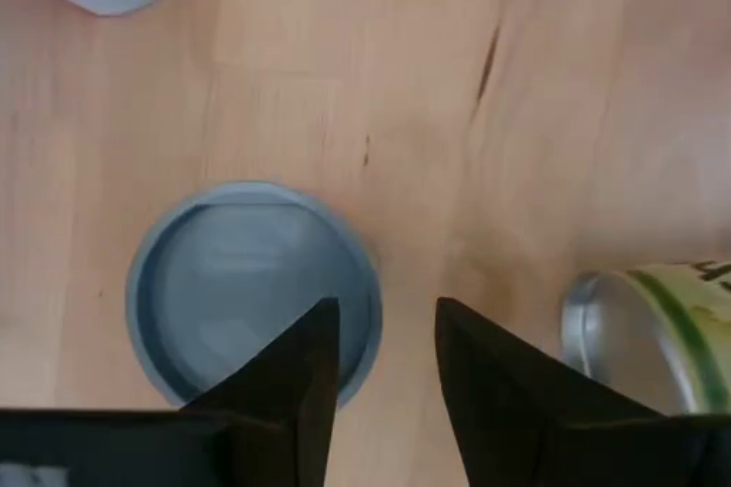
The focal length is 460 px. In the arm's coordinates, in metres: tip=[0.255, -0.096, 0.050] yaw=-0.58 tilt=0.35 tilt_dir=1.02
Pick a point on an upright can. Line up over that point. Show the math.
Upright can: at (251, 300)
Spot straight below the gripper: (373, 290)
Offset right in the picture ≈ -0.043 m
Offset up in the picture ≈ -0.004 m
Picture right, in the arm's axes = (cos(yaw), sin(yaw)) = (cos(-0.58), sin(-0.58)) = (0.836, -0.548)
Picture up, in the arm's axes = (-sin(yaw), cos(yaw)) = (0.548, 0.836)
Move = offset right * picture right + offset up * picture up = -0.043 * (0.836, -0.548) + (-0.004) * (0.548, 0.836) = (-0.038, 0.020) m
Target = tip + move = (0.255, -0.096) + (-0.038, 0.020) = (0.217, -0.076) m
Distance to move = sqrt((-0.038)^2 + 0.020^2) = 0.043 m
Already lined up (within 0.02 m)? 0.043 >= 0.02, so no
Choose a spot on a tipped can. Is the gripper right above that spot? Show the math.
Tipped can: at (681, 336)
Spot straight below the gripper: (373, 290)
Offset right in the picture ≈ 0.070 m
Offset up in the picture ≈ -0.005 m
Picture right, in the arm's axes = (cos(yaw), sin(yaw)) = (cos(-0.58), sin(-0.58)) = (0.836, -0.548)
Picture up, in the arm's axes = (-sin(yaw), cos(yaw)) = (0.548, 0.836)
Move = offset right * picture right + offset up * picture up = 0.070 * (0.836, -0.548) + (-0.005) * (0.548, 0.836) = (0.056, -0.043) m
Target = tip + move = (0.255, -0.096) + (0.056, -0.043) = (0.311, -0.139) m
Distance to move = sqrt(0.056^2 + (-0.043)^2) = 0.071 m
Lined up (within 0.02 m)? 0.071 >= 0.02, so no
